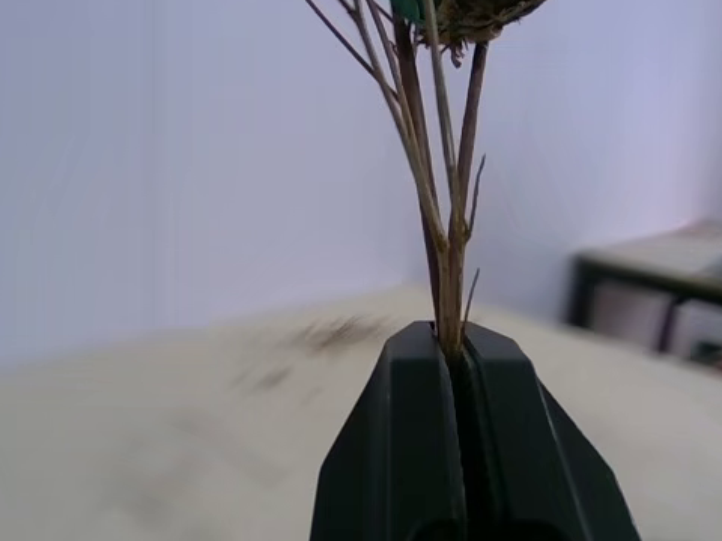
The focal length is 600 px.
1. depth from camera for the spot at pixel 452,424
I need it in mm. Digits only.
67
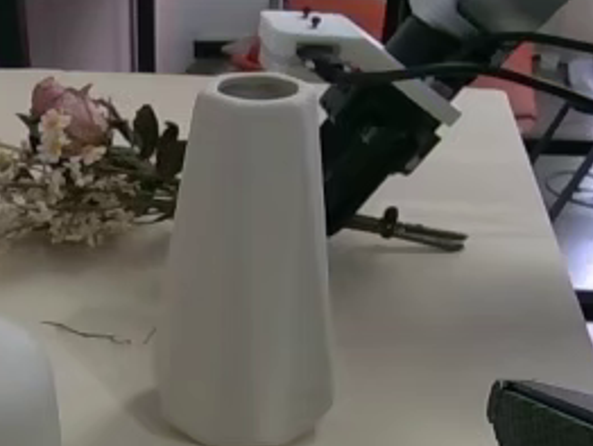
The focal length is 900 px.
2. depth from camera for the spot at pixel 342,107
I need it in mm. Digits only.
481
